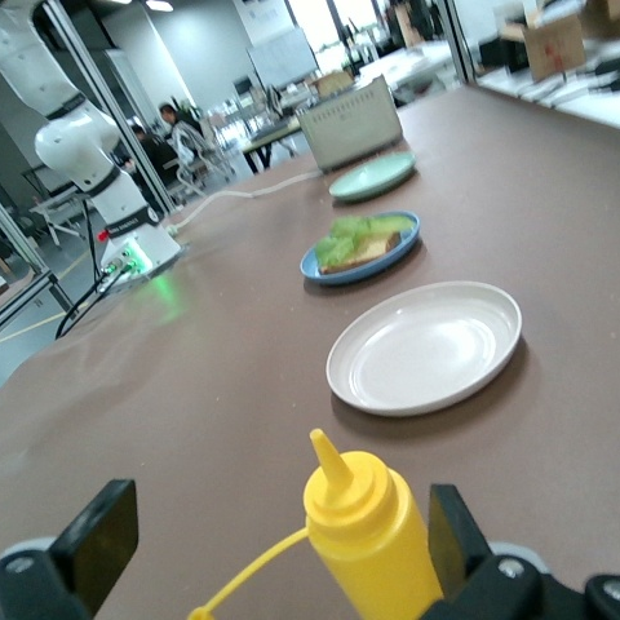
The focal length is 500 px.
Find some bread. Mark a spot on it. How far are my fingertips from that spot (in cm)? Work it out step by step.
Where the fingertips would meet: at (287, 494), depth ≈ 16.4 cm
Bread: at (376, 246), depth ≈ 74.6 cm
Forward = object depth - fingertip depth = 74.6 - 16.4 = 58.2 cm
Right of the fingertips ≈ 9.4 cm
Down from the fingertips ≈ -15.8 cm
Total distance = sqrt(forward^2 + right^2 + down^2) = sqrt(58.2^2 + 9.4^2 + (-15.8)^2) = 61.0 cm
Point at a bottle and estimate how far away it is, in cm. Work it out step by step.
Position in the image: (364, 523)
Edges: (313, 547), (415, 503)
Apparent span = sqrt((415 - 313)^2 + (547 - 503)^2) = 111 px
Actual span ≈ 4.5 cm
Distance = focal length * actual span / apparent span = 500 * 4.5 / 111 = 20.3 cm
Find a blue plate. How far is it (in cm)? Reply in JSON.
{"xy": [310, 270], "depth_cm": 78.8}
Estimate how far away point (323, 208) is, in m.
1.109
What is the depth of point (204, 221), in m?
1.511
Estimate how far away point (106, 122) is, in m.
1.186
